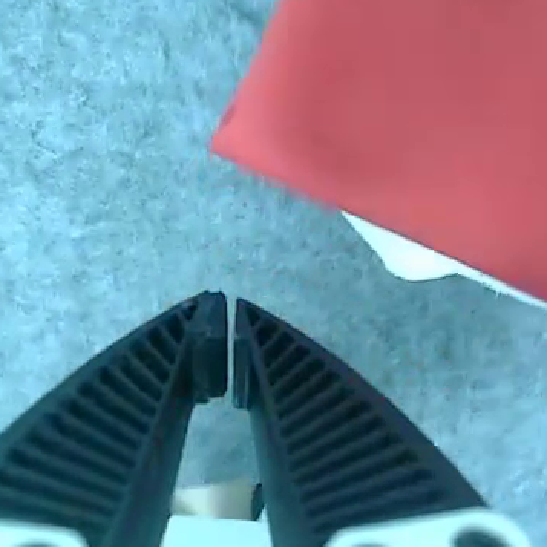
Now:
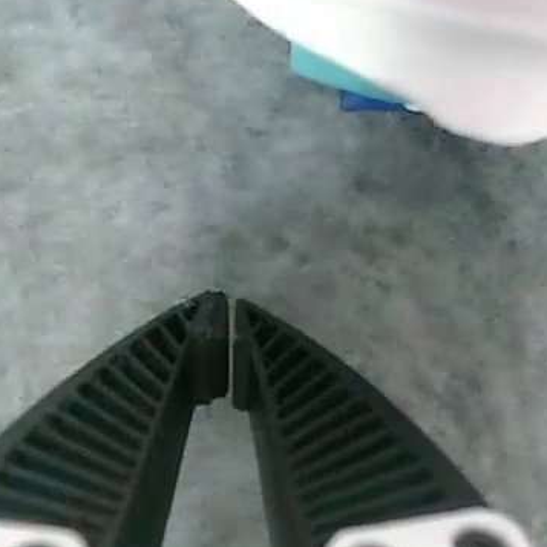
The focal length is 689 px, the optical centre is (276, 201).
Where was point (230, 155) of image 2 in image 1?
[282, 193]
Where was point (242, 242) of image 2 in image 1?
[283, 241]
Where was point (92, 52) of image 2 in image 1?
[207, 124]
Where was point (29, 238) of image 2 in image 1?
[165, 224]
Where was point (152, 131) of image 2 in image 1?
[238, 174]
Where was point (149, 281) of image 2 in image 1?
[229, 255]
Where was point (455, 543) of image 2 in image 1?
on the gripper
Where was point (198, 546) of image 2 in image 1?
hidden
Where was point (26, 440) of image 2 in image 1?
on the gripper
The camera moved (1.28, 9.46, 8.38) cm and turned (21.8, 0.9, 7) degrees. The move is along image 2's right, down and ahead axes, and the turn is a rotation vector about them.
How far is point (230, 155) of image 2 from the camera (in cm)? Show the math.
Same point in image 1: (282, 193)
Lens distortion: small
With the camera's turn undone = (282, 193) rotated by (-21.8, -0.9, -7) degrees = (287, 467)
Shift in y = 467 - 155 = 312 px
Pixels from centre = 467 - 201 = 266 px
Depth = (focal length · move down - pixels from centre · move ahead) / shift = (689 · 9.46 - 266 · 8.38) / 312 = (6517.94 - 2229.08) / 312 = 4288.86 / 312 = 13.7 cm
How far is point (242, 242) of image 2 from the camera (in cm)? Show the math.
Same point in image 1: (283, 241)
Lens distortion: small
With the camera's turn undone = (283, 241) rotated by (-21.8, -0.9, -7) degrees = (295, 523)
Shift in y = 523 - 242 = 281 px
Pixels from centre = 523 - 201 = 322 px
Depth = (focal length · move down - pixels from centre · move ahead) / shift = (689 · 9.46 - 322 · 8.38) / 281 = (6517.94 - 2698.36) / 281 = 3819.58 / 281 = 13.6 cm
